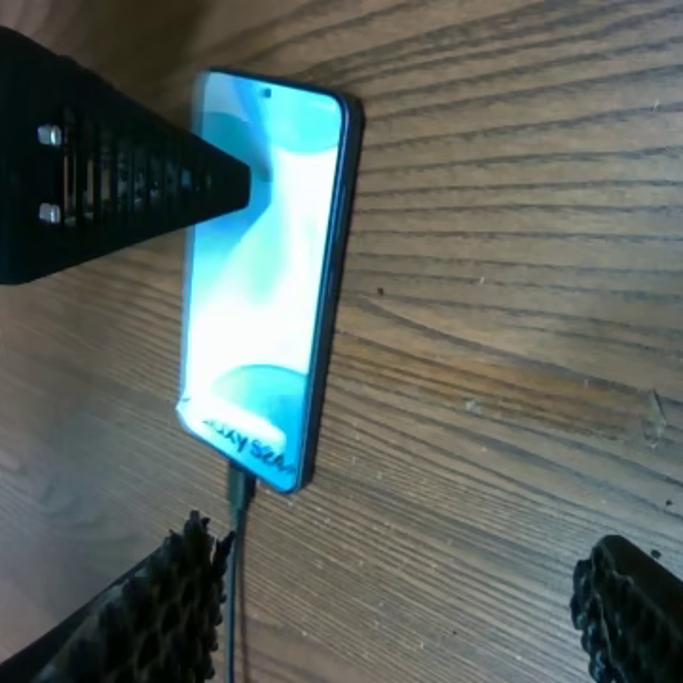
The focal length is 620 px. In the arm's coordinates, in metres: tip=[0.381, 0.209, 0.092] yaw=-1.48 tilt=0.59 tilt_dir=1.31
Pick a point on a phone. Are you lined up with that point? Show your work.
Phone: at (264, 253)
Going straight down, the gripper lands at: (607, 391)
Offset right in the picture ≈ -0.131 m
Offset up in the picture ≈ 0.033 m
Picture right, in the arm's axes = (cos(yaw), sin(yaw)) = (cos(-1.48), sin(-1.48)) = (0.091, -0.996)
Picture up, in the arm's axes = (-sin(yaw), cos(yaw)) = (0.996, 0.091)
Move = offset right × picture right + offset up × picture up = -0.131 × (0.091, -0.996) + 0.033 × (0.996, 0.091) = (0.021, 0.133) m
New position = tip + move = (0.381, 0.209) + (0.021, 0.133) = (0.402, 0.342) m
Length of the move = √(0.021² + 0.133²) = 0.135 m
Lined up (within 0.02 m)? 0.135 ≥ 0.02, so no
